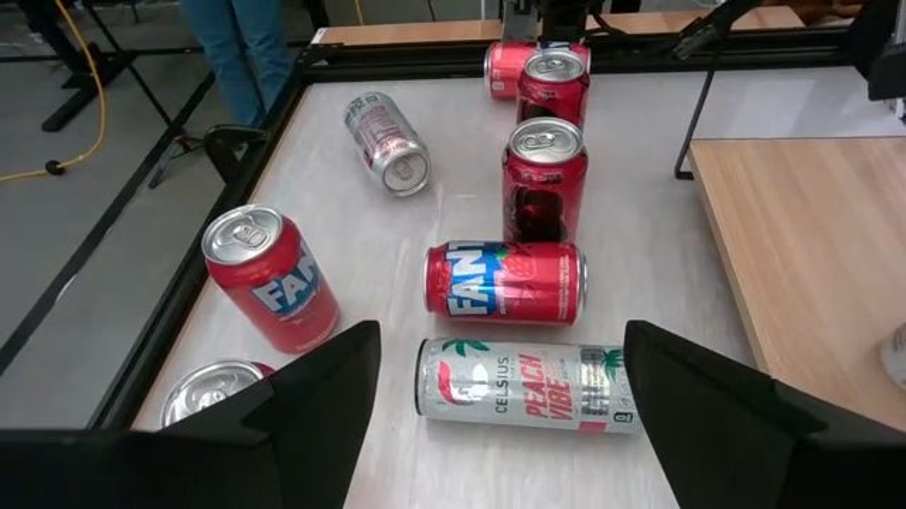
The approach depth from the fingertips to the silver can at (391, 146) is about 0.366 metres.
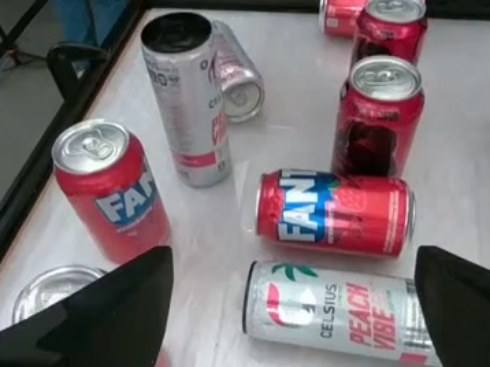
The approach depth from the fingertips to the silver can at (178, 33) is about 0.256 metres.
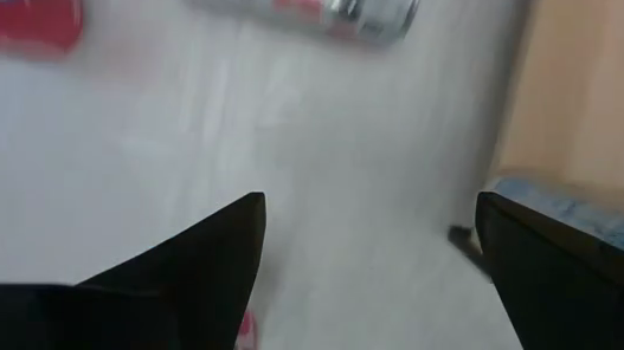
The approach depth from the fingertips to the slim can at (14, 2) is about 0.112 metres.
